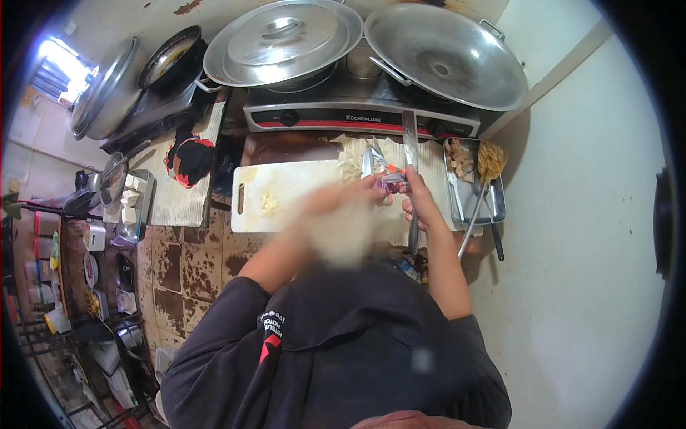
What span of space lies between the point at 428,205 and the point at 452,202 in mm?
267

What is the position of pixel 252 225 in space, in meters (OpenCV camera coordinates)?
(-0.236, 0.006, 0.599)

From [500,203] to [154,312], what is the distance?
2.61 metres

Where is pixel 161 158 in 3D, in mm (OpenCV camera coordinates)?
(-624, -234, 586)

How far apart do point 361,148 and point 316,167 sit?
140 millimetres

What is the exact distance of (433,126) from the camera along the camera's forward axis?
1.794ft

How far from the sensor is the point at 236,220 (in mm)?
601

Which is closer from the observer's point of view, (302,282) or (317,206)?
(302,282)

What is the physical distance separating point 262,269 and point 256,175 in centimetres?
36.4

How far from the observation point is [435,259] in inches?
14.22

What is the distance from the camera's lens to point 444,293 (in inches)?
13.64

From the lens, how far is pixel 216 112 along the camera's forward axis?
583mm

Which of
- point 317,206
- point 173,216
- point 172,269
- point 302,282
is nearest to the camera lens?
point 302,282

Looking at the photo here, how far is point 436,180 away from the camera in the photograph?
58.1 centimetres

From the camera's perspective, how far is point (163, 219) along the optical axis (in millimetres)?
567

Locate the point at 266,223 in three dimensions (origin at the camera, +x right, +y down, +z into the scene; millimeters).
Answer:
(-191, -1, 599)

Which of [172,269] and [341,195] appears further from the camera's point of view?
[172,269]

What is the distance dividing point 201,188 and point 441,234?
62.7cm

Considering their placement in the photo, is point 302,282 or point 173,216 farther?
point 173,216

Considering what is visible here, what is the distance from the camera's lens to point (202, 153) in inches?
21.86

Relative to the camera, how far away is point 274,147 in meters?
0.63

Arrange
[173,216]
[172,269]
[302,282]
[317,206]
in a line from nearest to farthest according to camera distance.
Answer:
[302,282] < [317,206] < [173,216] < [172,269]

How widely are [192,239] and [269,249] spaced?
145.5 cm
